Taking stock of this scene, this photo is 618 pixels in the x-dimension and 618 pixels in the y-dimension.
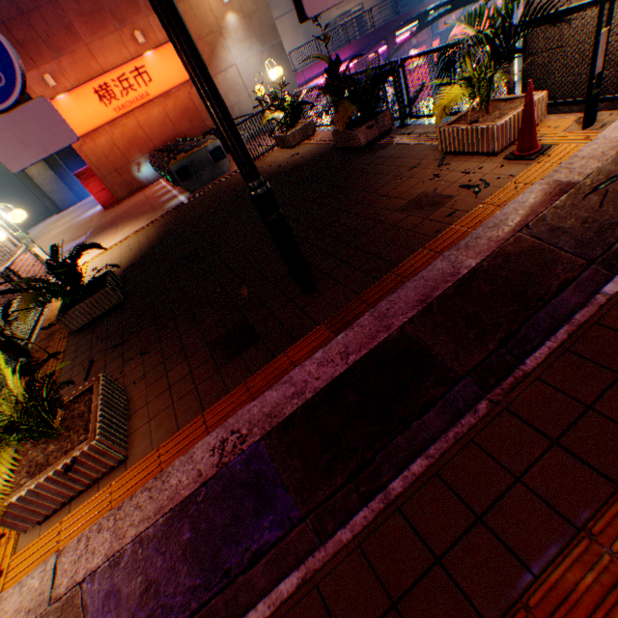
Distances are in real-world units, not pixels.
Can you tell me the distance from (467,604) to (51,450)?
355cm

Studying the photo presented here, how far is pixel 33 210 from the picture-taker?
33500 mm

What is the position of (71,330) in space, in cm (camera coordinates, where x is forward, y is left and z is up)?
(574, 440, -40)

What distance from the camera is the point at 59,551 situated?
2.60 metres

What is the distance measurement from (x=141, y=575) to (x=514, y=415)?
289cm

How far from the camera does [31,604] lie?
7.55 ft

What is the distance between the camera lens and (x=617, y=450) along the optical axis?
1833 mm

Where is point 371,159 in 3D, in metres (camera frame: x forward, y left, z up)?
(6.45, -1.30, 3.11)

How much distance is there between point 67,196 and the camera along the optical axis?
25656 mm

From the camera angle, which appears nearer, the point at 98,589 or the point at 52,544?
the point at 98,589

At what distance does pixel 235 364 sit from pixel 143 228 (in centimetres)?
866

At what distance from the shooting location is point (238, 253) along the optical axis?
5.63 metres

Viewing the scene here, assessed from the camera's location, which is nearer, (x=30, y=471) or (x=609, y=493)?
(x=609, y=493)

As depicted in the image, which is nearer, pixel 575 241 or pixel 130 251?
pixel 575 241

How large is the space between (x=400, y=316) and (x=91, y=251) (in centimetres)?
1160

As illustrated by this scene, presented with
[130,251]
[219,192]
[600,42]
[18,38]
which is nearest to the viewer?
[600,42]

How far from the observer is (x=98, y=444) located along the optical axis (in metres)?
2.76

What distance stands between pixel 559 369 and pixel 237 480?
258 cm

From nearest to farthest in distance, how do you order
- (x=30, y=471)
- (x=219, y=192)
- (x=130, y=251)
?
(x=30, y=471) < (x=130, y=251) < (x=219, y=192)

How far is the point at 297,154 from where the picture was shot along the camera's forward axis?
9.13 m

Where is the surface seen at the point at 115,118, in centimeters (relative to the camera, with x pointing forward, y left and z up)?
(1491, 934, 920)

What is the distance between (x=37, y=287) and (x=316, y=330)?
17.9 feet

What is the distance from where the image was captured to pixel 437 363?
2570mm
